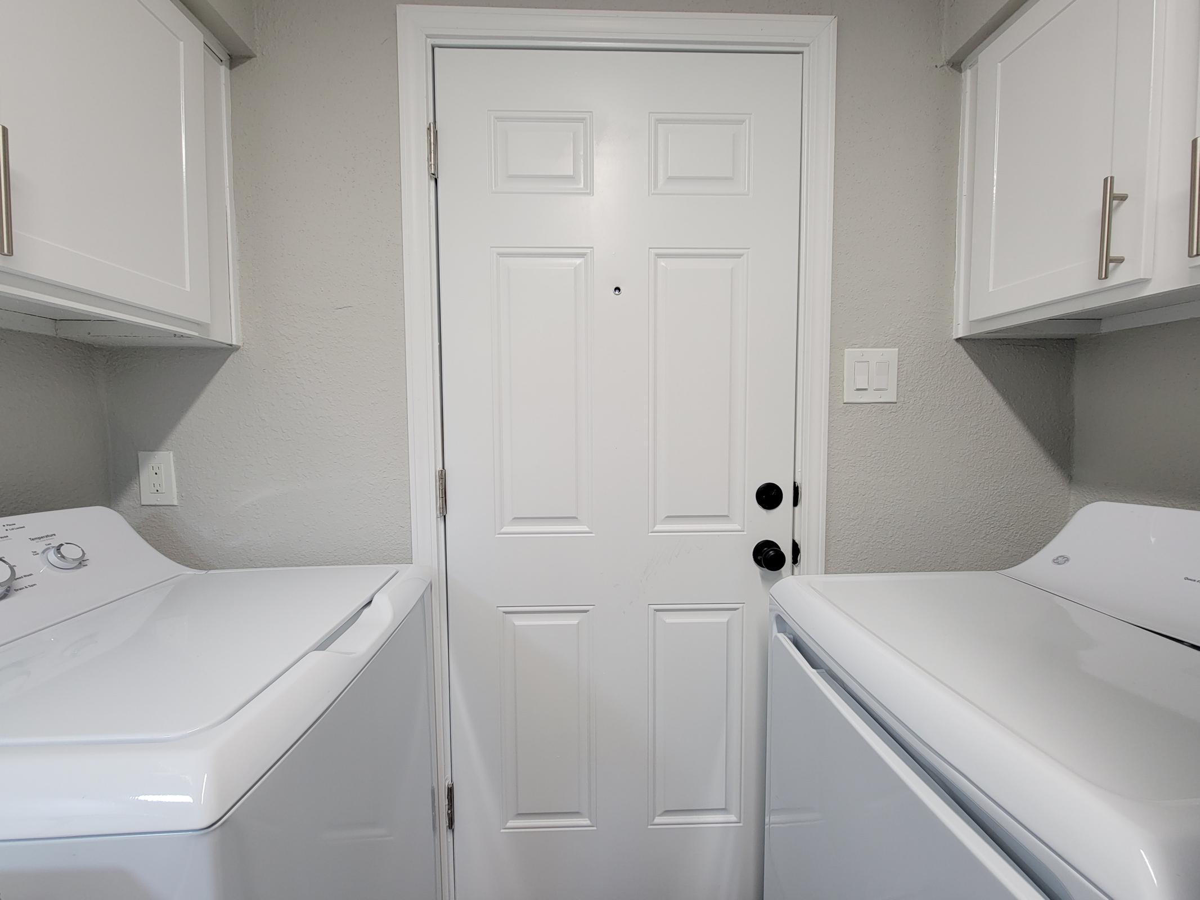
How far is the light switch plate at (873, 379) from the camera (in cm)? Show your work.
Edge pixels: (870, 348), (870, 403)
Real size ≈ 13.1 cm
Size in pixels = 403 − 348 = 55 px
Focal length ≈ 520 px
Depth = focal length × real size ÷ size in pixels = 520 × 13.1 ÷ 55 = 123.9 cm
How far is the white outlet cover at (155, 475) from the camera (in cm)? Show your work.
Edge pixels: (157, 451), (157, 505)
Real size ≈ 12.7 cm
Size in pixels = 505 − 451 = 54 px
Depth = focal length × real size ÷ size in pixels = 520 × 12.7 ÷ 54 = 122.3 cm
